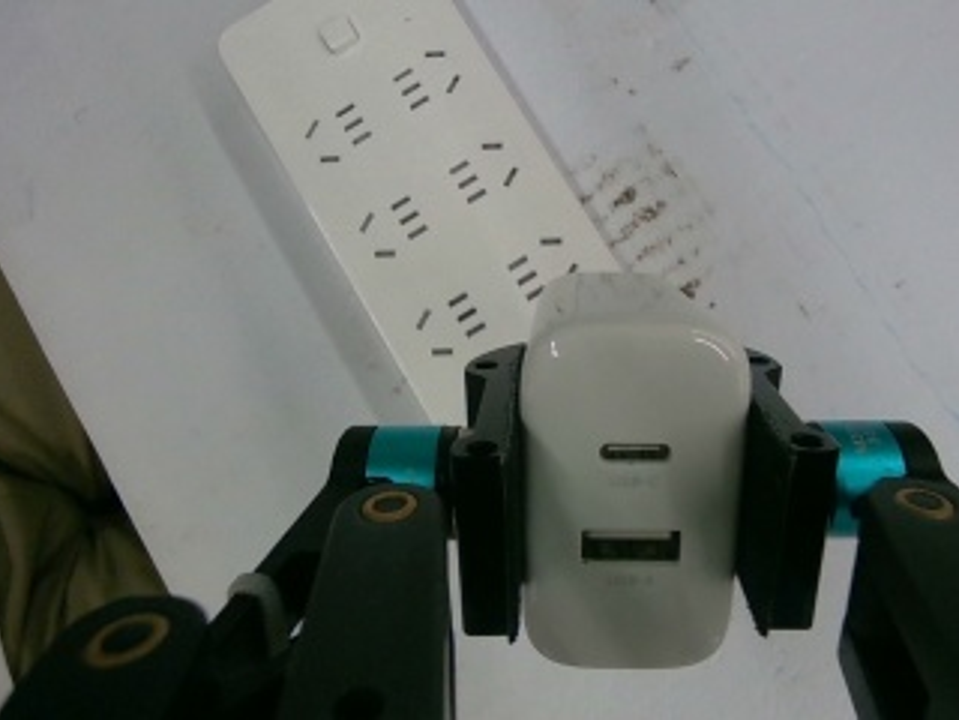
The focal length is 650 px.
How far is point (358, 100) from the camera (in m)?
0.242
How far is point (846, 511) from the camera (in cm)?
8.3
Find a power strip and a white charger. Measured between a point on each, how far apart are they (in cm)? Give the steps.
Power strip: pixel (454, 220), depth ≈ 23.7 cm
White charger: pixel (633, 367), depth ≈ 8.3 cm
Difference across the image ≈ 6.8 cm
Depth difference = 23.7 − 8.3 = 15.4 cm
Total distance = √(difference across the image² + depth difference²) = √(6.8² + 15.4²) = 16.8 cm
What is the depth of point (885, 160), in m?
0.260
